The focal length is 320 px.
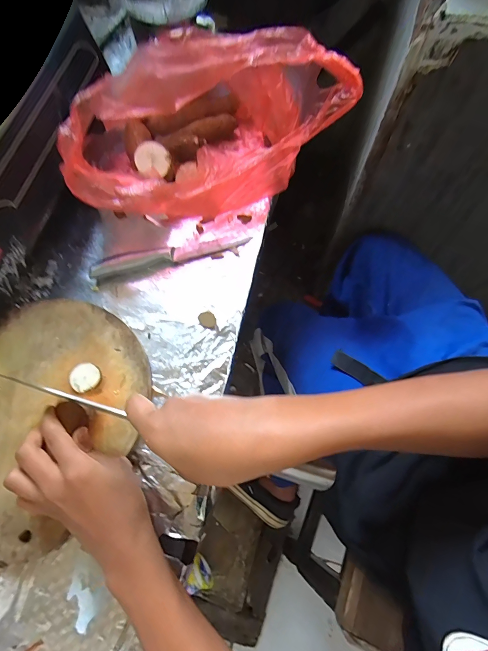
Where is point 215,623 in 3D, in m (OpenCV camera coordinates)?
(-0.065, 0.677, 0.723)

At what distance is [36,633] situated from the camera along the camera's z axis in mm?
292

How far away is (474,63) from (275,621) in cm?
111.6

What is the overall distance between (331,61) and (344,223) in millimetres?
393

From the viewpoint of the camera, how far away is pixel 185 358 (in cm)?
39.3

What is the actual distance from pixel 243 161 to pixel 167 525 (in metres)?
0.435

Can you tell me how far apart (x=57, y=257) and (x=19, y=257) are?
6.6cm

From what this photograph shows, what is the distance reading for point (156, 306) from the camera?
0.417 meters

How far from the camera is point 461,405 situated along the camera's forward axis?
23.0 cm

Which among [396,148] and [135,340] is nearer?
[135,340]

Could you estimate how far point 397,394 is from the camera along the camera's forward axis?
0.804 ft

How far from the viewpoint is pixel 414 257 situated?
0.555 meters

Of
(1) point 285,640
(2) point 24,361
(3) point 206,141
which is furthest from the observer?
(1) point 285,640

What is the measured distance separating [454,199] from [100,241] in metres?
0.566

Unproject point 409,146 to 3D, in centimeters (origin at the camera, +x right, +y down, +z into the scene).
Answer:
(25.1, -27.2, 48.3)

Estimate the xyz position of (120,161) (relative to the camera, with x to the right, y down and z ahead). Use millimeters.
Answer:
(-195, -258, 500)

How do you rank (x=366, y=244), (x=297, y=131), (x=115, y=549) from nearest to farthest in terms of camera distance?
1. (x=115, y=549)
2. (x=297, y=131)
3. (x=366, y=244)

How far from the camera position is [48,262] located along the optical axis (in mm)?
434

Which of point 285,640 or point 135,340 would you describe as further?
point 285,640

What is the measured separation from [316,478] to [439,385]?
12.4 centimetres

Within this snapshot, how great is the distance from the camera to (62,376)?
364 millimetres

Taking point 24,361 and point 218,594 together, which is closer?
point 24,361

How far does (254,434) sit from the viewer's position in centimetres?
22.0
